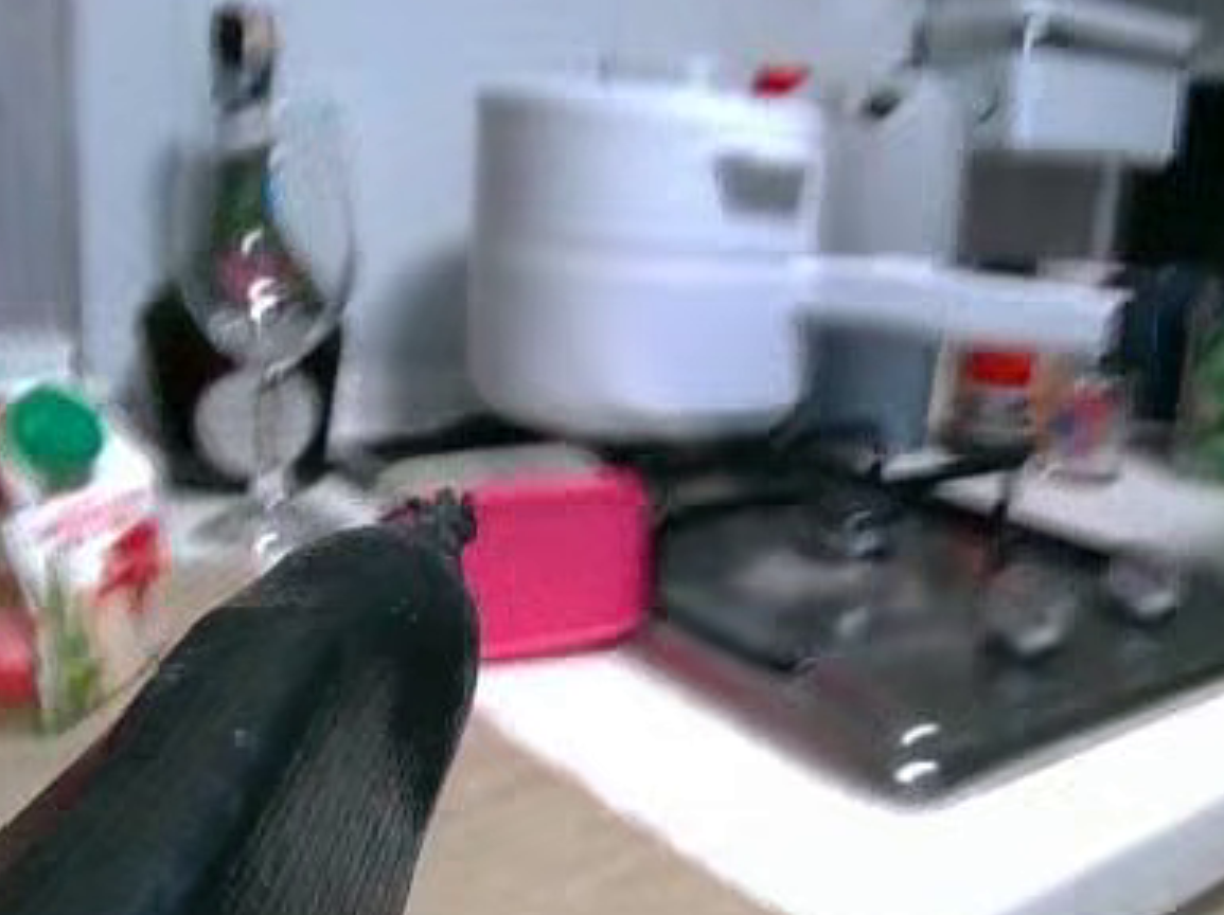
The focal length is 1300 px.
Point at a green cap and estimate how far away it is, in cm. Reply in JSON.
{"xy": [52, 430], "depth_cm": 40.0}
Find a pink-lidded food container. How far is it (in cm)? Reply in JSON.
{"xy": [561, 548], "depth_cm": 47.6}
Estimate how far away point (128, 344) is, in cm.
70.0
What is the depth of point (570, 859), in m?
0.347
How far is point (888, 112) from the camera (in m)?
0.827
